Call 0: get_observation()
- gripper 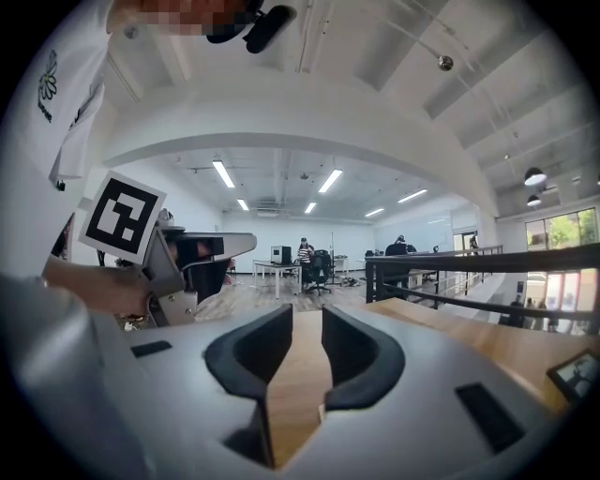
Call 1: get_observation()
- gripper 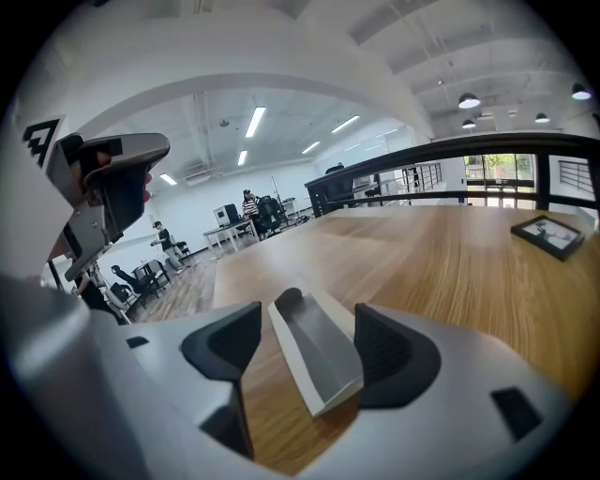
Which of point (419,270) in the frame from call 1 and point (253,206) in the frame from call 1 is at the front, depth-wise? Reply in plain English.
The nearer one is point (419,270) in the frame from call 1.

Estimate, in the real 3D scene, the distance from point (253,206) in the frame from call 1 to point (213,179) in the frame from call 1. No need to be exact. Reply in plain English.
Looks like 3.3 m.

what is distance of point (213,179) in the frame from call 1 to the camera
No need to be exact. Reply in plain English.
The camera is 5.1 m from point (213,179) in the frame from call 1.

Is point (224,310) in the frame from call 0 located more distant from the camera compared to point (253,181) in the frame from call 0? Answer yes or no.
No.

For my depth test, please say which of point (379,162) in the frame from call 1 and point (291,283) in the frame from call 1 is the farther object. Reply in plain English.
Point (379,162) in the frame from call 1 lies farther out.

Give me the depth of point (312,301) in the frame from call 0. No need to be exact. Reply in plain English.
Close to 2.9 m.

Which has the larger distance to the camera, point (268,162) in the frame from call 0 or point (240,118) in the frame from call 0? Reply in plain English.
Point (268,162) in the frame from call 0.

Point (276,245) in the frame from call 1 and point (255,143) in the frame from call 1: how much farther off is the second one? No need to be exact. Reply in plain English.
About 4.4 m.

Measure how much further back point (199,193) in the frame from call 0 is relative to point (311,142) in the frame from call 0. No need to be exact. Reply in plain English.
2.7 m, approximately.

